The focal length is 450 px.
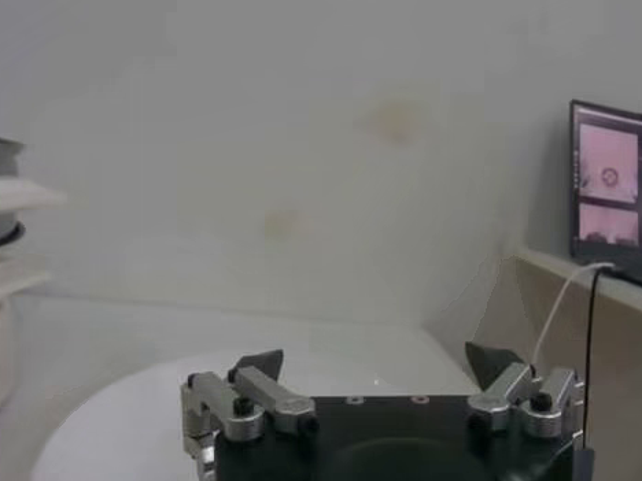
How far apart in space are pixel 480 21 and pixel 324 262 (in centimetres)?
47.1

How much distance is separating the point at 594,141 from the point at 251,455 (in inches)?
32.96

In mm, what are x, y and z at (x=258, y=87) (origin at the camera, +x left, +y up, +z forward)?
(90, 224, 673)

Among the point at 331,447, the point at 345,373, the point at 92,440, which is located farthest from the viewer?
the point at 345,373

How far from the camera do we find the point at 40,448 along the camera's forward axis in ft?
1.181

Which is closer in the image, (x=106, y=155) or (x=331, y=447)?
(x=331, y=447)

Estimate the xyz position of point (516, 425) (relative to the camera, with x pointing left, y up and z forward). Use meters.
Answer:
(-0.068, -0.064, 0.150)

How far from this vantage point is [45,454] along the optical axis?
12.47 inches

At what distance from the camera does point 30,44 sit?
62.3 centimetres

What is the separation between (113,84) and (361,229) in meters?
0.412

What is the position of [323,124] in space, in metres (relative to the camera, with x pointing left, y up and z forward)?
(-0.005, 0.179, 0.701)

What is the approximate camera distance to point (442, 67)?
0.727 metres

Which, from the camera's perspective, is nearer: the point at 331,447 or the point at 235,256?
the point at 331,447

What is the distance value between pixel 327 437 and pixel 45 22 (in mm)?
688

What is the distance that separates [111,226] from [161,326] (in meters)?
0.165

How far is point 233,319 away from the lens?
26.50 inches

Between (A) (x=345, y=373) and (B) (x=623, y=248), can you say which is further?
(B) (x=623, y=248)

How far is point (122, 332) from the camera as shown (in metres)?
0.582

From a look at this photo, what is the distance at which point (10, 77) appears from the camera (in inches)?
24.69

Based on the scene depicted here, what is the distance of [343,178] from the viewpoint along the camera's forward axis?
2.367ft

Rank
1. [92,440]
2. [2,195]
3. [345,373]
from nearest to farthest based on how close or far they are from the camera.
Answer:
1. [2,195]
2. [92,440]
3. [345,373]

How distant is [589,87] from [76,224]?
879mm

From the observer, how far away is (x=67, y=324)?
0.585m
